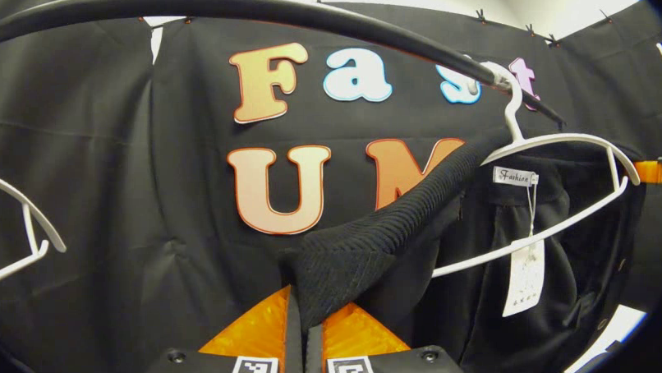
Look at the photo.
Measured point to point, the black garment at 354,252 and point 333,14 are 0.15 m apart.
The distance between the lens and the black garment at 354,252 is 0.13 m.
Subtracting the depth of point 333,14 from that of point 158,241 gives 0.66 m.
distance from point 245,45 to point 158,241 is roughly 0.96 m
